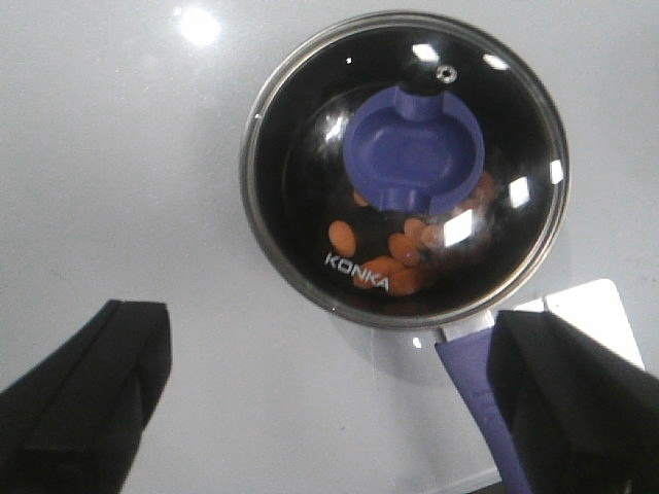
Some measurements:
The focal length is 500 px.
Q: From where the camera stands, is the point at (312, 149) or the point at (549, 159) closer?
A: The point at (549, 159)
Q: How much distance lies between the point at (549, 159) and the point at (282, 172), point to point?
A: ~6.5 inches
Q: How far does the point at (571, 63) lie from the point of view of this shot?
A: ~14.1 inches
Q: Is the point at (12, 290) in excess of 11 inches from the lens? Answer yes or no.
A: Yes
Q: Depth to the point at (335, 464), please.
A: ~13.8 inches
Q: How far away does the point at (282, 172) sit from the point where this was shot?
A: ~13.5 inches
